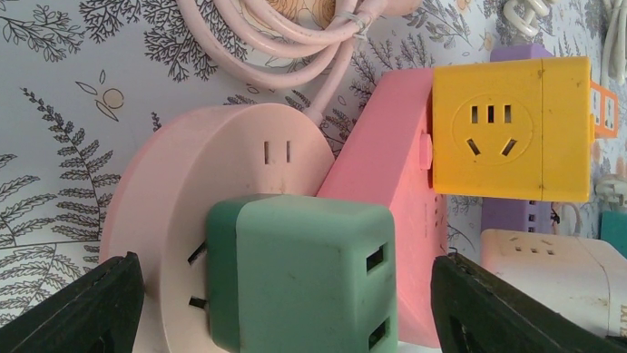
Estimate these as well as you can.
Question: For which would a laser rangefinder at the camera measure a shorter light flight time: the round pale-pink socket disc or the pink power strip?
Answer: the round pale-pink socket disc

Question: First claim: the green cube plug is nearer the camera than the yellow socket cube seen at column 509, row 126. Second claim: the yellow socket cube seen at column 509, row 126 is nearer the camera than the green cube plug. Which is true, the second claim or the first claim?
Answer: the first claim

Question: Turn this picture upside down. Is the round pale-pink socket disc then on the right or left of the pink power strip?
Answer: right

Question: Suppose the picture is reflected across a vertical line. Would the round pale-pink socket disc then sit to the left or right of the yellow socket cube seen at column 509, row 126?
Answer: right

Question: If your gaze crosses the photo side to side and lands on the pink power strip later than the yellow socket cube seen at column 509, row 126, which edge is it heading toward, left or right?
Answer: left

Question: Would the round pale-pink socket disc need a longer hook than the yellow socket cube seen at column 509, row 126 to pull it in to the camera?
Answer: no

